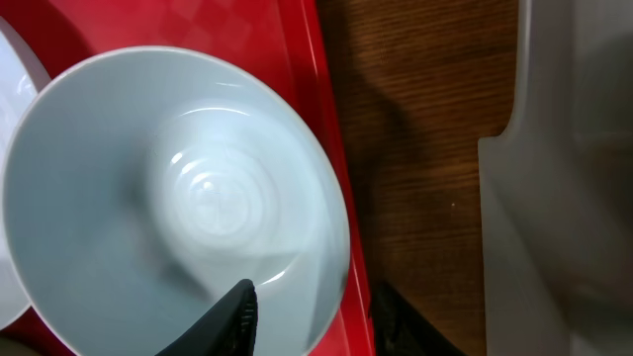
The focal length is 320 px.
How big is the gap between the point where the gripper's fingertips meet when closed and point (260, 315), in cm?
5.0

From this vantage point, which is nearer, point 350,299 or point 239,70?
point 239,70

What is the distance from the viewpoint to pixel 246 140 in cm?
13.7

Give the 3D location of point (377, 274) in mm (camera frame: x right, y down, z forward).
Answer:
(30, 45, 149)

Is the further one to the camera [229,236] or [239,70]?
[229,236]

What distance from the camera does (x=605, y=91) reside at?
11.9 cm

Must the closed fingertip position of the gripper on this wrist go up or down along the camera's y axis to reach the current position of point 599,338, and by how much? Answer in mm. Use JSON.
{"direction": "down", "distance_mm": 35}

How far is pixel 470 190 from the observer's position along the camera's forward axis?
137 millimetres

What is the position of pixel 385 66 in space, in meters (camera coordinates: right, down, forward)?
(0.030, -0.046, 0.133)

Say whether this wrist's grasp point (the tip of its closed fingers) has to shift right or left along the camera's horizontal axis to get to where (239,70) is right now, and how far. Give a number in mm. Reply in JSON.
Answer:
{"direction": "left", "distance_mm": 20}

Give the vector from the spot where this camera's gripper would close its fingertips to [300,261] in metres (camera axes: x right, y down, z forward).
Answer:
(-0.006, 0.003, 0.048)

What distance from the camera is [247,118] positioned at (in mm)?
133

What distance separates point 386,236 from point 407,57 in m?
0.078

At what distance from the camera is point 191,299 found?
0.488 feet

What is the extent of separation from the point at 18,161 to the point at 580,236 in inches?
8.37

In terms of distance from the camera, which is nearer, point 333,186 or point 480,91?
point 333,186

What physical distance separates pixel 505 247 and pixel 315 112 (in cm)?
10.0

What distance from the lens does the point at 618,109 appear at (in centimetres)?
11.8

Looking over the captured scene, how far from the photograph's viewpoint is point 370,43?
13.2cm

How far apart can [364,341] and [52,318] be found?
0.407ft

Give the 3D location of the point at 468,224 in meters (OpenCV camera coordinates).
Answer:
(0.068, 0.021, 0.140)

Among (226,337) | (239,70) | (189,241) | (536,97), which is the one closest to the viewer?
(226,337)

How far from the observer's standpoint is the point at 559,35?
0.120 metres

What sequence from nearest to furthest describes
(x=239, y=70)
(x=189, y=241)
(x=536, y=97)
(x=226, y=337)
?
(x=226, y=337) < (x=239, y=70) < (x=536, y=97) < (x=189, y=241)

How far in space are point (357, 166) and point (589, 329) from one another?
12.2 centimetres

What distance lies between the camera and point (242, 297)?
0.261 ft

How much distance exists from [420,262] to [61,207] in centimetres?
15.0
